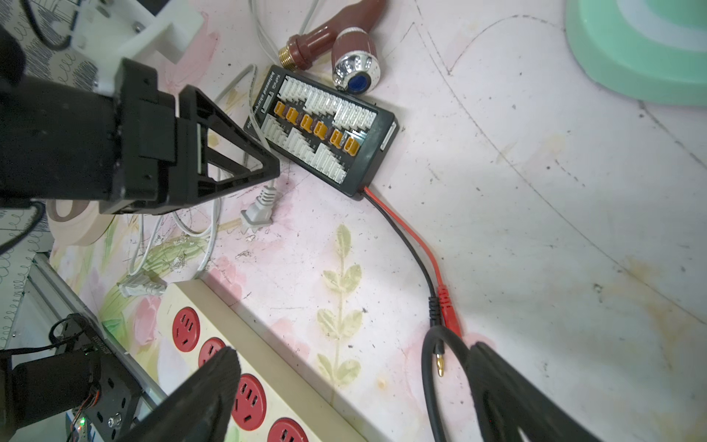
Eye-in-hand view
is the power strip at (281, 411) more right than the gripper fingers No
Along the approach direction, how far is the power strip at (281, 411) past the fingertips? 4.0 cm
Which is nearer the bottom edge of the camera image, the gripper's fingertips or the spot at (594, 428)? The spot at (594, 428)
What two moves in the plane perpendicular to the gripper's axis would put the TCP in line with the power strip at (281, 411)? Left 5.1 cm, down 11.3 cm
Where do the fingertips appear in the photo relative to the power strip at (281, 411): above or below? Above
